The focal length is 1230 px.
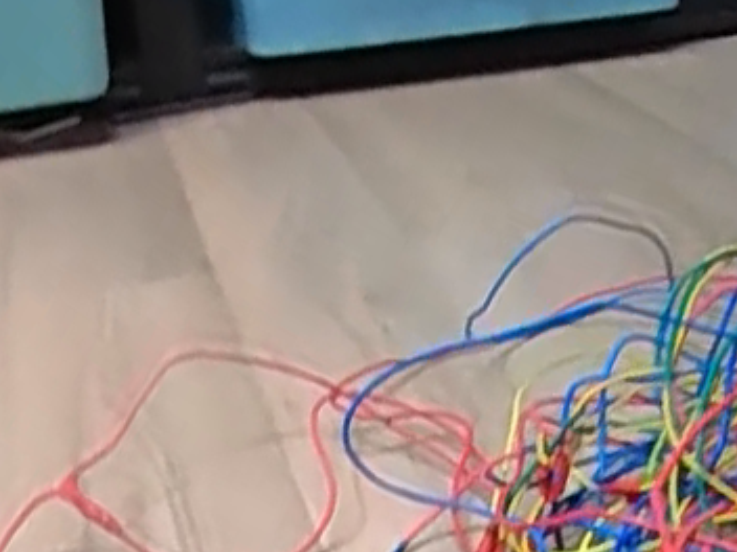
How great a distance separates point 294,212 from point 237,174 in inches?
4.92

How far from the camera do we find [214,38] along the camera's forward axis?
4.836 ft

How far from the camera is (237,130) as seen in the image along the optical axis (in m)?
1.438

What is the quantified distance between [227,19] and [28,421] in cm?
71.4

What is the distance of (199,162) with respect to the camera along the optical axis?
1313 mm

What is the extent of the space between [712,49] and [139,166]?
2.412ft

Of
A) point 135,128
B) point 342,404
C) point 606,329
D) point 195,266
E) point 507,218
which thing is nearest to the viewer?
point 342,404

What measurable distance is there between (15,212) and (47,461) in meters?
0.457

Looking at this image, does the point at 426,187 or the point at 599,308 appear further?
the point at 426,187

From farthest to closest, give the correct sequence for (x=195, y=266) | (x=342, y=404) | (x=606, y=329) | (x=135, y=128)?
(x=135, y=128) → (x=195, y=266) → (x=606, y=329) → (x=342, y=404)

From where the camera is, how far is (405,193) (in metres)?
1.260

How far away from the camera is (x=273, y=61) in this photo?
1520 mm

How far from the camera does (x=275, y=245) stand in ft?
3.745

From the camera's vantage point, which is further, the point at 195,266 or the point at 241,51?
the point at 241,51

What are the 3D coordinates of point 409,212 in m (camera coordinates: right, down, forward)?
(0.040, -0.063, 1.226)

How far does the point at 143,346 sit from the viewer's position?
98.7 cm

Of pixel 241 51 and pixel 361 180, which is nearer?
pixel 361 180

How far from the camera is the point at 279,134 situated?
143.3 cm

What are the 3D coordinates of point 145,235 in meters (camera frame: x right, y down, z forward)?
(-0.209, -0.038, 1.159)

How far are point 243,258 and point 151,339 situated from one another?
0.147 m

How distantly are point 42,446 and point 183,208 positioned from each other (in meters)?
0.378

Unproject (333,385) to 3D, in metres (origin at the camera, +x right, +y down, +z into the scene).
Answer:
(-0.023, 0.072, 0.802)

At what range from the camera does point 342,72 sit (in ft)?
4.977
